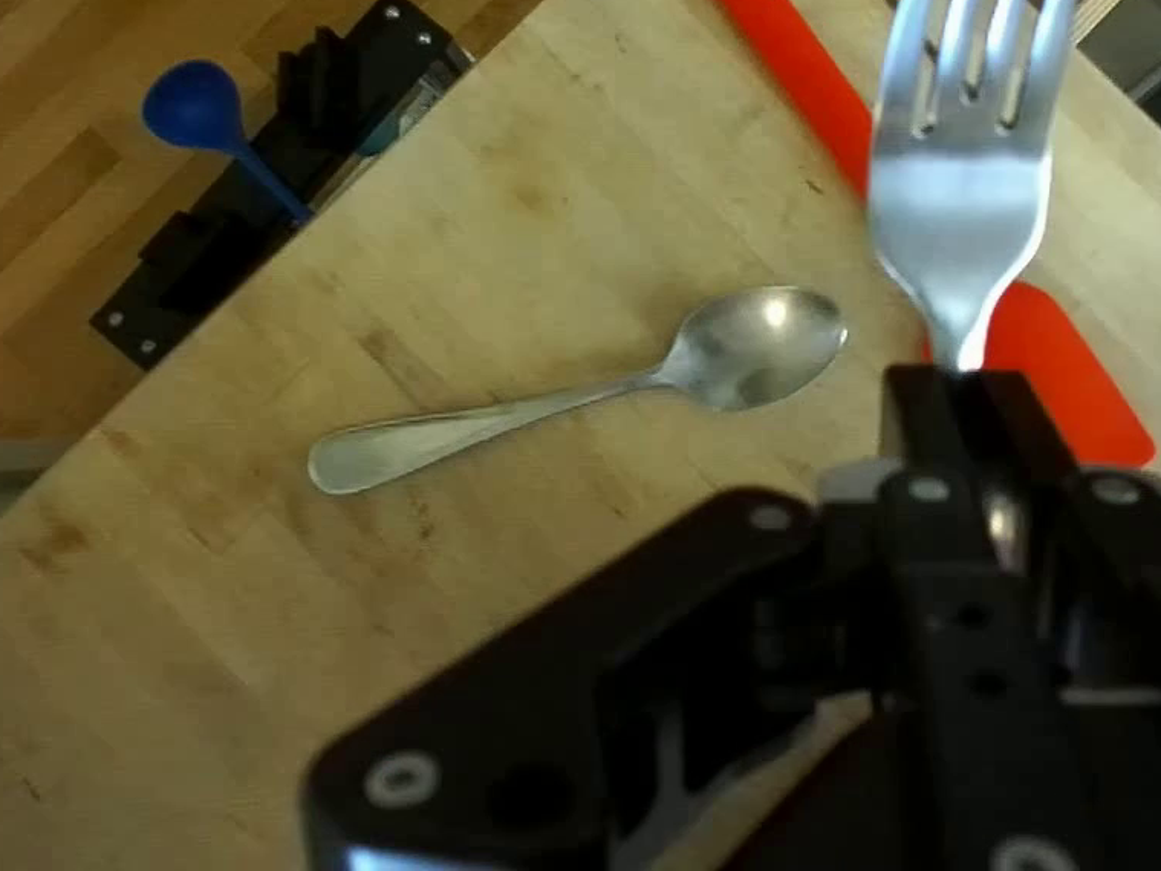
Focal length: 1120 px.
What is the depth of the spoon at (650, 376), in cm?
39.6
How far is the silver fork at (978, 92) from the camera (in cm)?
17.1
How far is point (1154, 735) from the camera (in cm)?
9.2
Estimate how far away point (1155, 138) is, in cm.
41.3
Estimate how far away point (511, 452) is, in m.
0.402
